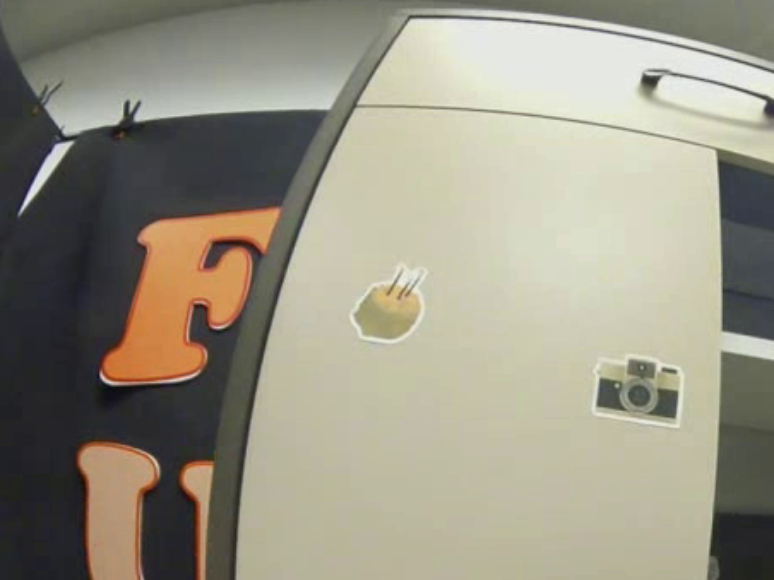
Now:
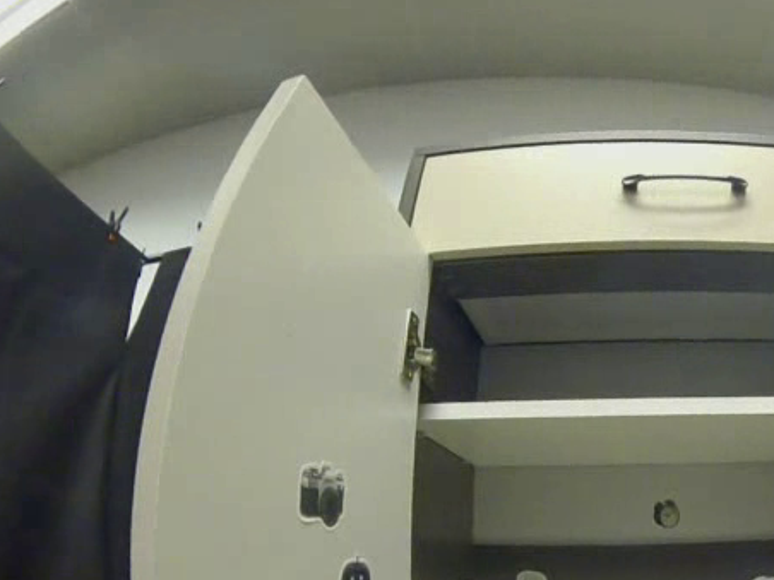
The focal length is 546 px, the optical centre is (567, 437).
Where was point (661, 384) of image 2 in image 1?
hidden
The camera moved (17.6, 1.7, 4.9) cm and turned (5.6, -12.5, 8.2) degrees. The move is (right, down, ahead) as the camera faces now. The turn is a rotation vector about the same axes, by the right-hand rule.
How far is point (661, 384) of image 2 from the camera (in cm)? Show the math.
In image 1: hidden, so can't triangulate
Estimated depth ≈ 70.7 cm
